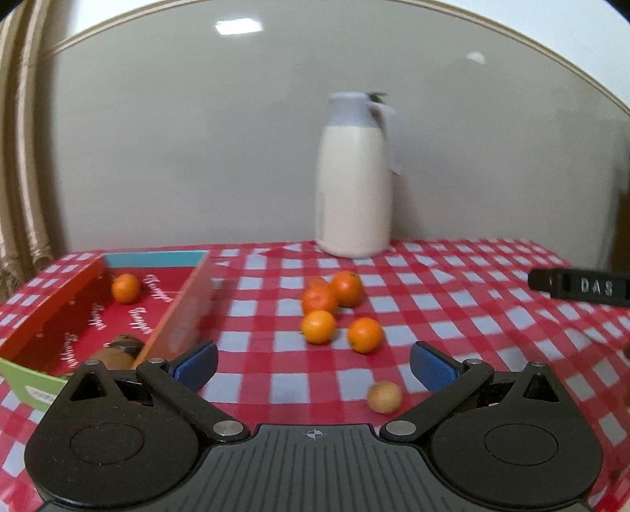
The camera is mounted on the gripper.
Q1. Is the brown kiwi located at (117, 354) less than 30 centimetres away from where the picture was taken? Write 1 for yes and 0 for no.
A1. 1

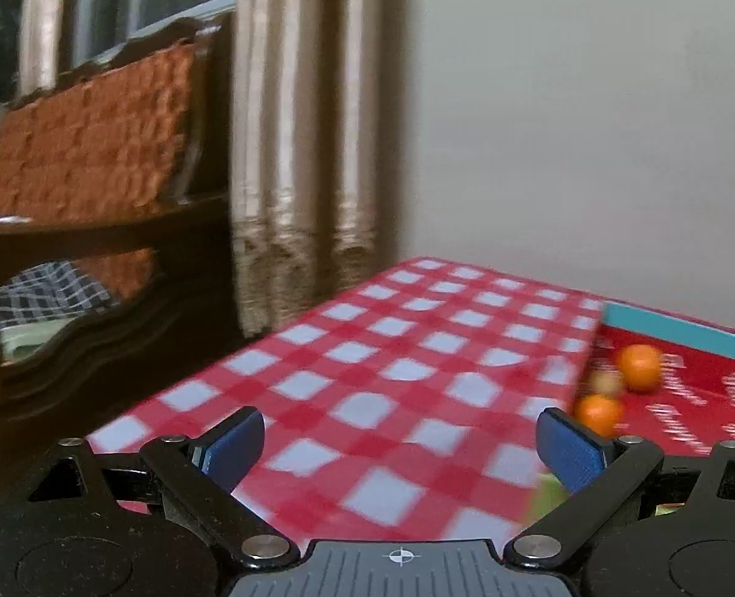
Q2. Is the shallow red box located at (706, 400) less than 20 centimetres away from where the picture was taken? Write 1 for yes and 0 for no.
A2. 0

